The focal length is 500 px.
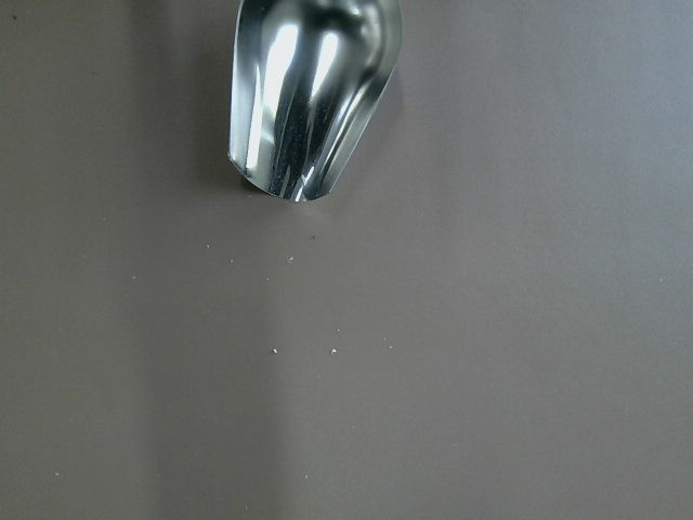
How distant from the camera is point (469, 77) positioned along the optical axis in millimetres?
328

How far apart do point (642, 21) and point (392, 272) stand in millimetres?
231

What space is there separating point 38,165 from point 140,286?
0.348 feet

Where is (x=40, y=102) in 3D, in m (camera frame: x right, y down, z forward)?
(-0.205, -0.104, 0.334)

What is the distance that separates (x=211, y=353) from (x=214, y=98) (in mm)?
171

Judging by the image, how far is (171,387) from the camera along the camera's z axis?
13.34 inches

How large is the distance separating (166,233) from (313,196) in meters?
0.103

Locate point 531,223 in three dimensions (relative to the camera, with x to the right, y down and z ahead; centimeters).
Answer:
(12.1, -2.3, 33.1)

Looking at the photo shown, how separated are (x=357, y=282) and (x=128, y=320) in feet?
0.515

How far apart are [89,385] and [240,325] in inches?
4.39

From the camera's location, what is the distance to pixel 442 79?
328 mm

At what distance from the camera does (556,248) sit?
1.086 ft

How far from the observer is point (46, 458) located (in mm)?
342

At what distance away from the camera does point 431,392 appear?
0.336 metres

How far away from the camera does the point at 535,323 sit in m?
0.333

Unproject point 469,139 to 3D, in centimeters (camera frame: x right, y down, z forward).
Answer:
(8.0, -7.8, 32.9)

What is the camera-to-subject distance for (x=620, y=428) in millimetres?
335

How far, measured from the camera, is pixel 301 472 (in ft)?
1.114
